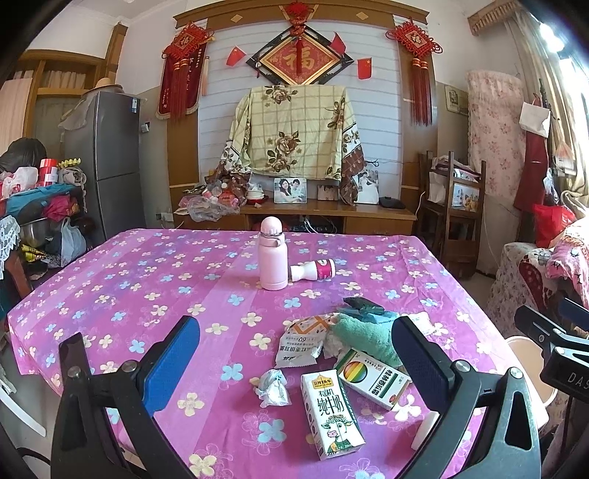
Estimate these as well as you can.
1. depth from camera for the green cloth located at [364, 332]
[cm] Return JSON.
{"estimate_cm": 28.8}
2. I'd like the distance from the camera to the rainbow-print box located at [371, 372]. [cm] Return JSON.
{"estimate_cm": 26.5}
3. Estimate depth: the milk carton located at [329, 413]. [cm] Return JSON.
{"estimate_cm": 21.0}
